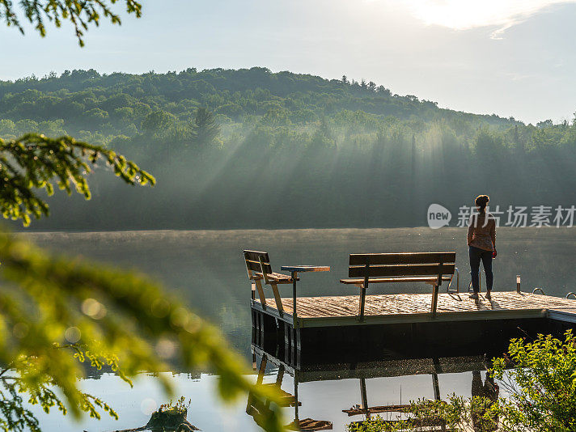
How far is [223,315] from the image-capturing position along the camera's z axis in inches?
768

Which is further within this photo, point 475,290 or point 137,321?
point 475,290

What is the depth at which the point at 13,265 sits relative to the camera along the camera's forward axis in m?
1.08

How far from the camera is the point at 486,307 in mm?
12149

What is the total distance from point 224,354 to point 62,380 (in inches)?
15.8

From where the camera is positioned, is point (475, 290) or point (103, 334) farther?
point (475, 290)

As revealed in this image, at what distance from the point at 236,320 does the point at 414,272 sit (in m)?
8.31

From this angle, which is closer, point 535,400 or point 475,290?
point 535,400

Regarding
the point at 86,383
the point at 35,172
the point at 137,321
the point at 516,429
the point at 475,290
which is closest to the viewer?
the point at 137,321

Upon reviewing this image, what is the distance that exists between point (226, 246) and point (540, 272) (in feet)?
103

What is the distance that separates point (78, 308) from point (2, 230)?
0.23m

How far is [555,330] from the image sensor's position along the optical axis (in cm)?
1179

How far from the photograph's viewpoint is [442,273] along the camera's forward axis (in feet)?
36.5

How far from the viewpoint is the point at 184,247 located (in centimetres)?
5713

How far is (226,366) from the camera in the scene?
95 centimetres

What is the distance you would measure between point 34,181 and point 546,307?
36.8 ft

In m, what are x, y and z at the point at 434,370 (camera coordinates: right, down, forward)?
(2.34, 2.46, 11.27)

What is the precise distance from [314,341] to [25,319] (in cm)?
1062

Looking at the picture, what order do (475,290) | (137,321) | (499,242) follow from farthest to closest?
(499,242)
(475,290)
(137,321)

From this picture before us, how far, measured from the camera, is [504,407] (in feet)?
21.8

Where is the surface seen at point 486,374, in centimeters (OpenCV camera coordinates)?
(310, 248, 1101)

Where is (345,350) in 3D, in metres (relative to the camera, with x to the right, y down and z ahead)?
(0.93, 2.20, 11.51)

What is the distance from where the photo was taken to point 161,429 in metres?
8.34
